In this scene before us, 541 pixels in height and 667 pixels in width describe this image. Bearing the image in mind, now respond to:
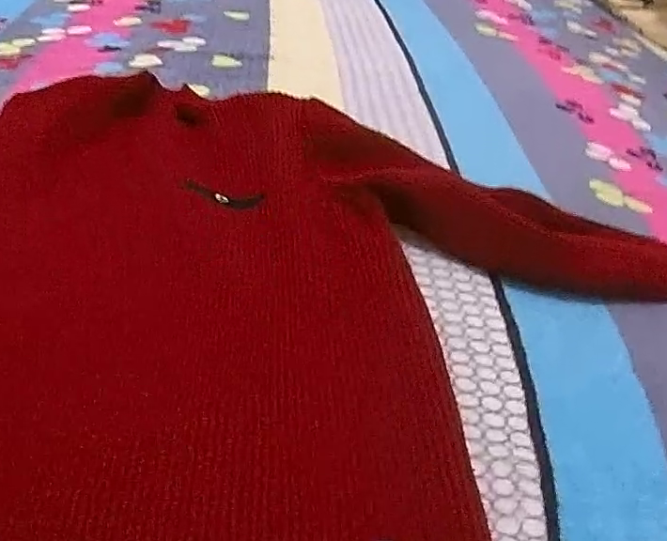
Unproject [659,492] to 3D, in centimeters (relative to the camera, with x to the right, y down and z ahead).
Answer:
(23.0, 13.8, 42.9)

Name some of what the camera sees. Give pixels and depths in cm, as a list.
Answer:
- striped floral bed (652, 431): 47.3 cm

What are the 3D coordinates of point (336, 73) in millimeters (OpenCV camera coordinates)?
(12, -262, 920)

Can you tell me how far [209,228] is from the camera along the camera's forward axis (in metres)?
0.55

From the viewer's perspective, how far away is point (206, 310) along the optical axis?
480 mm

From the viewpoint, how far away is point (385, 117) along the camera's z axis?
0.83 m

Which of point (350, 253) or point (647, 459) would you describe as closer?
point (647, 459)

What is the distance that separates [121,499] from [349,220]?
307 mm

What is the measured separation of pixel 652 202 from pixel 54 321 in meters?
0.68

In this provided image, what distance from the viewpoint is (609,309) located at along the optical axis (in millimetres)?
581

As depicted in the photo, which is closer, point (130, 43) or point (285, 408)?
point (285, 408)

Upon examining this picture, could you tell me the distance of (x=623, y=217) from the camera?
2.425ft

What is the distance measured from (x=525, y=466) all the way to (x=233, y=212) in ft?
1.00

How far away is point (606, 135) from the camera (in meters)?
0.92

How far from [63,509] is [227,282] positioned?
21.3 centimetres

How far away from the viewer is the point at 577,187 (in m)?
0.77

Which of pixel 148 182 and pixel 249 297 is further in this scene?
pixel 148 182

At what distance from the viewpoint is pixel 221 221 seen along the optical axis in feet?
1.85
